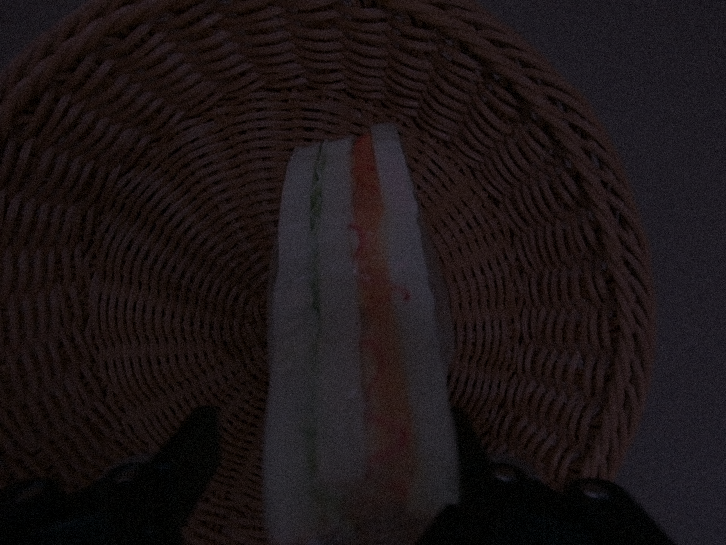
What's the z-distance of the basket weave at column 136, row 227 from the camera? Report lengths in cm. About 21.2 cm.
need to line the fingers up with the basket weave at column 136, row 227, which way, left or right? Left, no doubt.
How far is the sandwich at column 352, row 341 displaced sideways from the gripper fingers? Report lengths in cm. Should be 0.8 cm to the right.
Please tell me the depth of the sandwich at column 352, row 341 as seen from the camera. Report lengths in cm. It's about 12.2 cm away.
